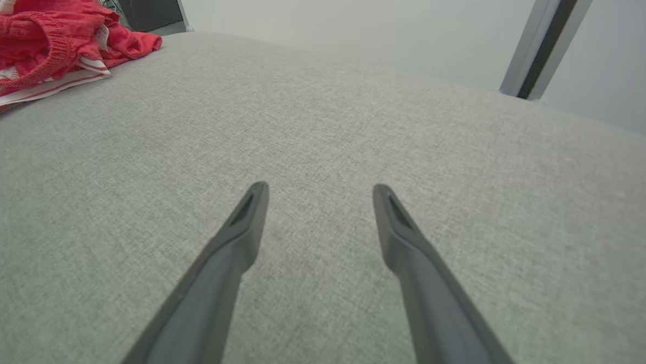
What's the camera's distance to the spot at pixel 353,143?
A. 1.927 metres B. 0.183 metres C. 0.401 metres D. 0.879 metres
B
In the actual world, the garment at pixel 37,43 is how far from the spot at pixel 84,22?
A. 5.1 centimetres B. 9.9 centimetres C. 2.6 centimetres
A
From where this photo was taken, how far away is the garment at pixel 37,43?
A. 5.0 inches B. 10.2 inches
B
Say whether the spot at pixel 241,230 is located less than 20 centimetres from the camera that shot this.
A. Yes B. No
A
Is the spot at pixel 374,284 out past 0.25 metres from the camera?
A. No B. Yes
A
